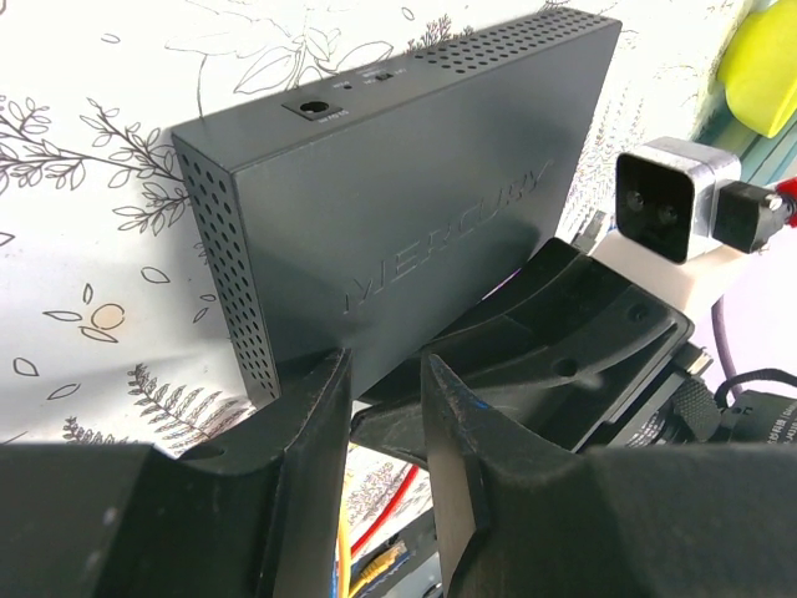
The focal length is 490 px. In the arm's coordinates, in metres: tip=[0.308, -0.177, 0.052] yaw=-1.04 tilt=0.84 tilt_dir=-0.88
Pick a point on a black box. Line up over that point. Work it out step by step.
Black box: at (366, 199)
Going straight down, the gripper lands at: (307, 306)
Error right in the picture ≈ 0.004 m
Error up in the picture ≈ 0.051 m
Picture right, in the arm's axes = (cos(yaw), sin(yaw)) = (cos(-1.04), sin(-1.04)) = (0.506, -0.862)
Picture up, in the arm's axes = (-sin(yaw), cos(yaw)) = (0.862, 0.506)
Move = error right × picture right + error up × picture up = 0.004 × (0.506, -0.862) + 0.051 × (0.862, 0.506) = (0.046, 0.022) m
Target = tip + move = (0.308, -0.177) + (0.046, 0.022) = (0.354, -0.155) m
Length of the move = √(0.046² + 0.022²) = 0.051 m
Lined up already (within 0.02 m)? 0.051 ≥ 0.02, so no
